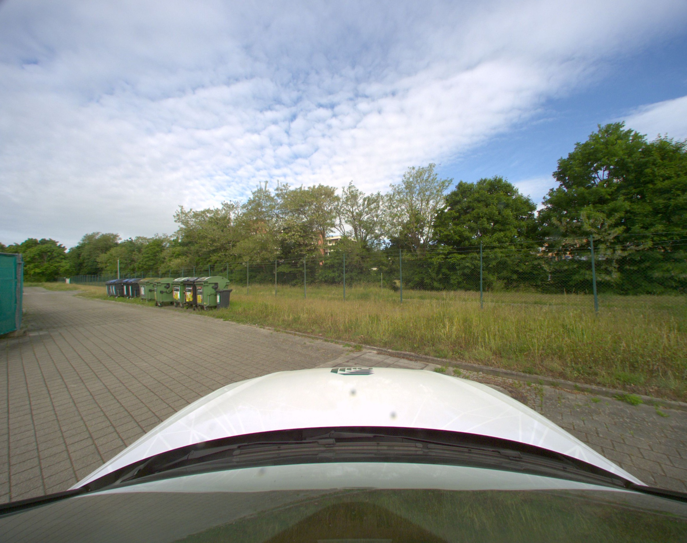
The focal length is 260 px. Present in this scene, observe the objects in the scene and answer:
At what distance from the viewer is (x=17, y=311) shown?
20.3 ft

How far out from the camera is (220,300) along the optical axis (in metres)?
10.1

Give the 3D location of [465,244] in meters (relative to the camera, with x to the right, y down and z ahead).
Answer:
(9.24, -1.95, 20.26)

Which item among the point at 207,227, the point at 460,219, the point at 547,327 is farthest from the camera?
the point at 207,227

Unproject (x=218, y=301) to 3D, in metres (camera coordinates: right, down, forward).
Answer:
(-5.08, 1.24, 10.08)

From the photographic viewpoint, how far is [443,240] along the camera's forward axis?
22.4 meters

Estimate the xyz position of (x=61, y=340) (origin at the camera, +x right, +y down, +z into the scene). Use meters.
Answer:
(-6.71, 1.62, 6.01)

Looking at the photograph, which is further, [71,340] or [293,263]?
[293,263]

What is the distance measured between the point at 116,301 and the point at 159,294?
25.9 ft

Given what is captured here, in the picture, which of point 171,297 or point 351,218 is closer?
point 171,297

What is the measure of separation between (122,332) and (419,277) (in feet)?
66.5

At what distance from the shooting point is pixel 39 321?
887 cm

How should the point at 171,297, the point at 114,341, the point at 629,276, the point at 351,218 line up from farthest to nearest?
1. the point at 351,218
2. the point at 629,276
3. the point at 171,297
4. the point at 114,341

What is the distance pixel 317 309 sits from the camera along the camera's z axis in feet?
27.8

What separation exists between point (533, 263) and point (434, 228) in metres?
7.60

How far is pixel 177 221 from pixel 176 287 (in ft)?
142

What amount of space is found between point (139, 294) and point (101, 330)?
37.7 ft

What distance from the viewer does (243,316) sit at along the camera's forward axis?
343 inches

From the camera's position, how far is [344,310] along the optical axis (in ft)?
28.0

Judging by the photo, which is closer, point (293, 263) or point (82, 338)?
point (82, 338)

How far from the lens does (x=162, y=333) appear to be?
6.67 m

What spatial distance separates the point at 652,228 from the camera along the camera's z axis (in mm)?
13733

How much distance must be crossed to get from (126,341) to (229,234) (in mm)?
43800
